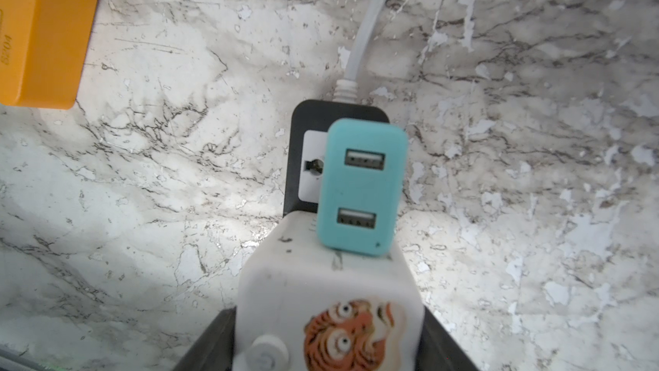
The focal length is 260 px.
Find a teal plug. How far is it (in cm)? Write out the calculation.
Pixel: (367, 146)
Edges: (352, 251), (370, 121)
Apparent size = sqrt((370 - 352)^2 + (251 - 121)^2) = 131 px
True size ≈ 3.9 cm
Depth = focal length * true size / apparent size = 260 * 3.9 / 131 = 7.7 cm
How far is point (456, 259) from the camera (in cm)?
16.0
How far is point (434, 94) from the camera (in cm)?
14.7
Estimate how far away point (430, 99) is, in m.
0.148
